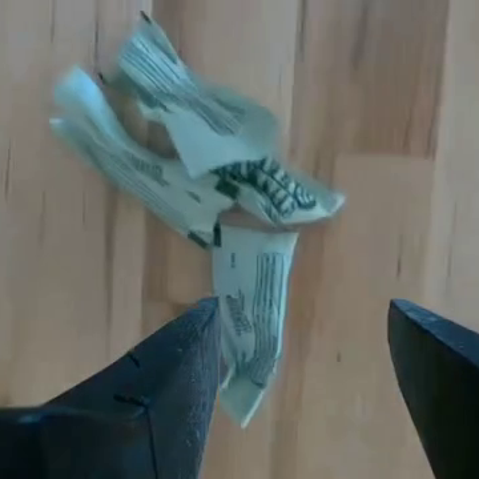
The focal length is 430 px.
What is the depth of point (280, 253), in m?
0.129
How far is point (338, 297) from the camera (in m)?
0.135
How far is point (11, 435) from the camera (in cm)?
3.6
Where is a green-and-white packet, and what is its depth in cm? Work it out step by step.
Position in the image: (252, 258)
Edge pixels: (230, 416), (257, 232)
Size in pixels = sqrt((257 - 230)**2 + (416 - 232)**2) = 186 px
True size ~ 6.0 cm
Distance from the camera = focal length * true size / size in pixels = 430 * 6.0 / 186 = 13.9 cm
